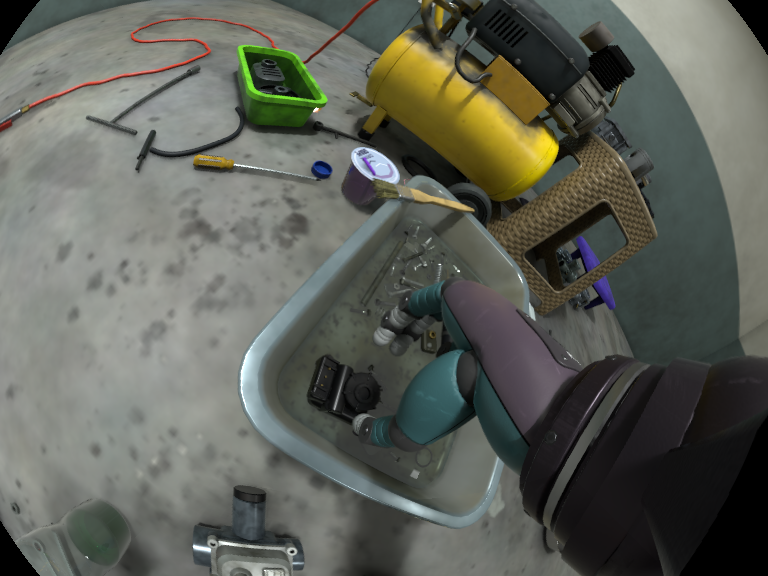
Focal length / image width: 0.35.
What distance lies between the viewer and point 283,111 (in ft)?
1.198

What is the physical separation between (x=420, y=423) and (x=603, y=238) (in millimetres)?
1688

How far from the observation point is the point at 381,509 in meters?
0.225

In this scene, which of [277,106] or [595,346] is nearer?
[277,106]

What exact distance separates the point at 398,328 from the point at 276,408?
0.107 metres

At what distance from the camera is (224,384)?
0.209 meters

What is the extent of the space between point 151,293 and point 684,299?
2.437 meters

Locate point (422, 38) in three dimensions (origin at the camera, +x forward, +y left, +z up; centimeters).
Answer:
(32.2, -6.6, 43.0)

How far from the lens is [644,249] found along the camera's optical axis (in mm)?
1060

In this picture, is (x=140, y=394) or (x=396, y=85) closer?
(x=140, y=394)

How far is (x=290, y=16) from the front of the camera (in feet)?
2.745

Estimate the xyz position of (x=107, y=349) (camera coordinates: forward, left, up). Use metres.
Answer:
(0.151, 0.256, -0.057)

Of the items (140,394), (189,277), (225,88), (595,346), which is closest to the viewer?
(140,394)

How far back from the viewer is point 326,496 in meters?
0.207

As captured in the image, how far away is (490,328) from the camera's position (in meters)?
0.094

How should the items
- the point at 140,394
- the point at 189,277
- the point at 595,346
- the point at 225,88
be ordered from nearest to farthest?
the point at 140,394 → the point at 189,277 → the point at 225,88 → the point at 595,346

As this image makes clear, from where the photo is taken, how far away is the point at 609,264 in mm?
443

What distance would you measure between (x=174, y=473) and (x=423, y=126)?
0.607 metres

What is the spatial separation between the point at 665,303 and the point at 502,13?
79.87 inches

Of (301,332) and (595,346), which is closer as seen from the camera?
(301,332)

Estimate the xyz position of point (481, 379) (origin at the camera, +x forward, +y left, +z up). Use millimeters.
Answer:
(83, -33, -31)

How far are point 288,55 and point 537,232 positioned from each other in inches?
26.38

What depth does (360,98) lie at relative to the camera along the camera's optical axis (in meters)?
0.501
